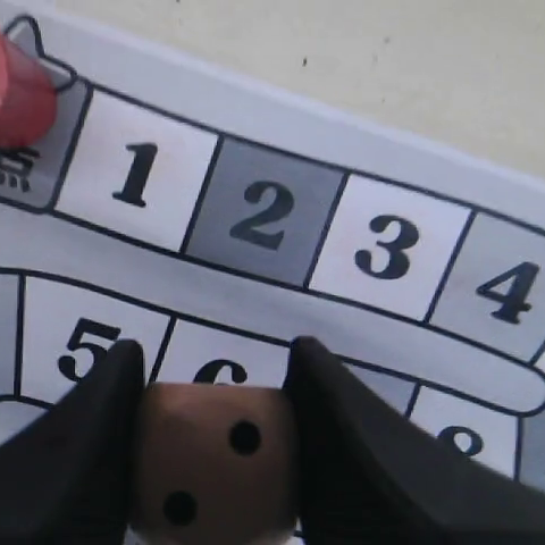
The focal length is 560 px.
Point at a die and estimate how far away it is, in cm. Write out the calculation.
Position in the image: (215, 455)
Endpoints: (136, 463), (296, 463)
Size in the image = 296 - 136 = 160 px
Actual size ~ 3.0 cm
Depth = focal length * actual size / size in the image = 560 * 3.0 / 160 = 10.5 cm
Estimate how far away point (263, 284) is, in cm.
19.9
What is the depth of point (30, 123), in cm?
16.8
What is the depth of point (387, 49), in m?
0.195
